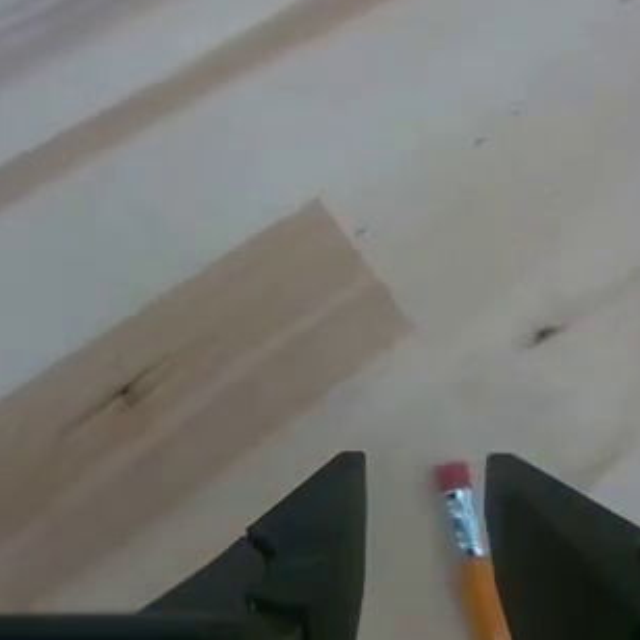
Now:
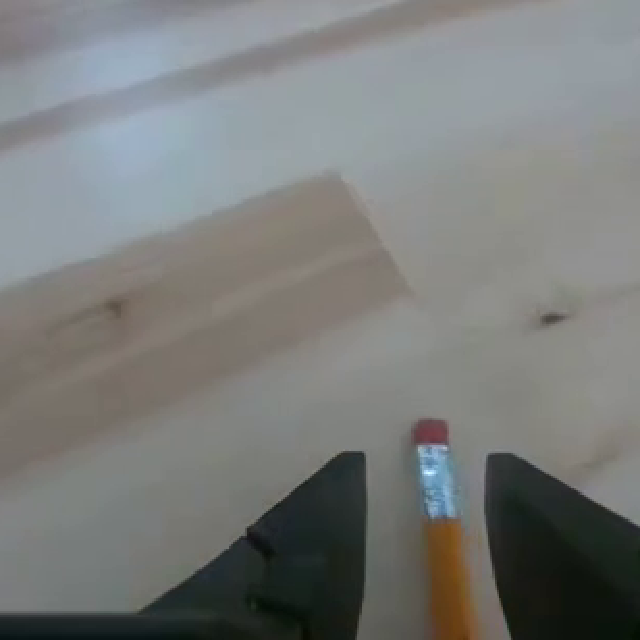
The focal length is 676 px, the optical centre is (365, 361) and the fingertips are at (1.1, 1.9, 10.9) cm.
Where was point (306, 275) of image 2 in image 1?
[308, 325]
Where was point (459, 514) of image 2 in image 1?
[485, 549]
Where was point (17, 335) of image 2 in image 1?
[34, 440]
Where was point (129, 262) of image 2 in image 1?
[128, 342]
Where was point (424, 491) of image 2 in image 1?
[454, 532]
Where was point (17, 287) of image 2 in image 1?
[19, 389]
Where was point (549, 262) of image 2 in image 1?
[537, 273]
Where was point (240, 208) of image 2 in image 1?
[227, 260]
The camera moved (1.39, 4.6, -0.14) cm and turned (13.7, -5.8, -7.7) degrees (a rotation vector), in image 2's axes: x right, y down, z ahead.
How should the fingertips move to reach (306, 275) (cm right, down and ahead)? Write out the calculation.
Same point in image 1: (308, 325)
Lens distortion: small
Corrected for the turn = (308, 325) rotated by (-13.7, 5.8, 7.7) degrees = (371, 485)
Parallax in y = 485 - 275 = 210 px
Pixels from centre = 485 - 361 = 124 px
Depth = (focal length × move down - pixels from centre × move ahead) / parallax = (676 × 4.6 - 124 × (-0.14)) / 210 = (3109.6 - (-17.36)) / 210 = 3126.96 / 210 = 14.9 cm
Right of the camera = (x - centre x) × depth / focal length = (306 - 365) × 14.9 / 676 = -1.3 cm
Down from the camera = (y - centre y) × depth / focal length = (275 - 361) × 14.9 / 676 = -1.9 cm
Offset = (right, down, depth) - fingertips = (-1.3, -1.9, 14.9) - (1.1, 1.9, 10.9) = (-2.4, -3.8, 4.0) cm
Between the fingers? no
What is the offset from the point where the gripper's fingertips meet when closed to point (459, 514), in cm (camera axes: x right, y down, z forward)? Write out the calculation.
Same point in image 1: (485, 549)
Lens distortion: small
Corrected for the turn = (485, 549) rotated by (-13.7, 5.8, 7.7) degrees = (533, 768)
Parallax in y = 768 - 514 = 254 px
Pixels from centre = 768 - 361 = 407 px
Depth = (focal length × move down - pixels from centre × move ahead) / parallax = (676 × 4.6 - 407 × (-0.14)) / 254 = (3109.6 - (-56.98)) / 254 = 3166.58 / 254 = 12.5 cm
Right of the camera = (x - centre x) × depth / focal length = (459 - 365) × 12.5 / 676 = 1.7 cm
Down from the camera = (y - centre y) × depth / focal length = (514 - 361) × 12.5 / 676 = 2.8 cm
Offset = (right, down, depth) - fingertips = (1.7, 2.8, 12.5) - (1.1, 1.9, 10.9) = (0.6, 0.9, 1.6) cm
Between the fingers? maybe
